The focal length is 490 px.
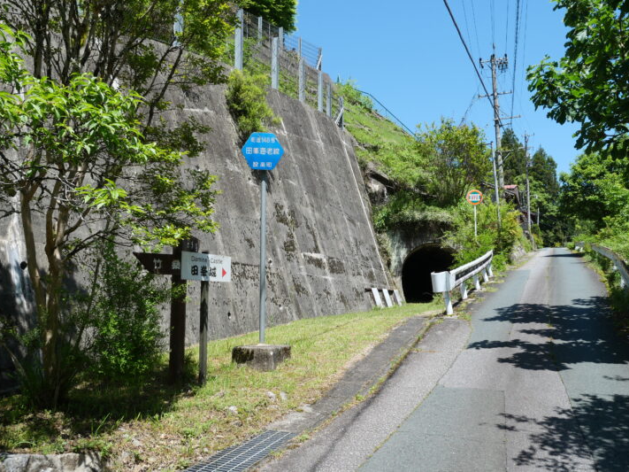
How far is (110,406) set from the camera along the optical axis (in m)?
5.60

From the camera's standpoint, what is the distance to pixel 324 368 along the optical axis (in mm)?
7695

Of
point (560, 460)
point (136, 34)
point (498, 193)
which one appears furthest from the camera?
point (498, 193)

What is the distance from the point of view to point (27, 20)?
5.80 meters

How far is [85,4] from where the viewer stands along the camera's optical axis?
6.05 meters

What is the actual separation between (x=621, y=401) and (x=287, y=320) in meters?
8.45

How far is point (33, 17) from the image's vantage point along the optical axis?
564cm

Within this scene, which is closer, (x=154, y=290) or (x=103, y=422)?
(x=103, y=422)

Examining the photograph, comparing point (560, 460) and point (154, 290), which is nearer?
point (560, 460)

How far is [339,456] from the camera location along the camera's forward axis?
4.85m

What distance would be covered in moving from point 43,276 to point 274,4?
34.0m

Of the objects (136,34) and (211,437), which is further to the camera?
(136,34)

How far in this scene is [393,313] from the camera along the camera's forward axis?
13.8m

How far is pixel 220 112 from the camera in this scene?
48.1 ft

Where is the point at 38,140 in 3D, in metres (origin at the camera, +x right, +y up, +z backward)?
(-2.32, 0.80, -4.11)

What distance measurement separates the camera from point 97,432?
485cm

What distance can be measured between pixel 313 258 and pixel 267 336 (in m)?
5.97

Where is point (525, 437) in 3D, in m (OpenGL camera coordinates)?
(2.24, -2.14, -5.19)

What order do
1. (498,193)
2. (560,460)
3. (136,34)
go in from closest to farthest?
1. (560,460)
2. (136,34)
3. (498,193)

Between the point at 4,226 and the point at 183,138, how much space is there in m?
2.74

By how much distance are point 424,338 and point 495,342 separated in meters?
1.37

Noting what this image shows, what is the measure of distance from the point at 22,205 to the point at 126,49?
2510 millimetres

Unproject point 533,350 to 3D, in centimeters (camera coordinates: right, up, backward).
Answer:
(389, -203, -868)
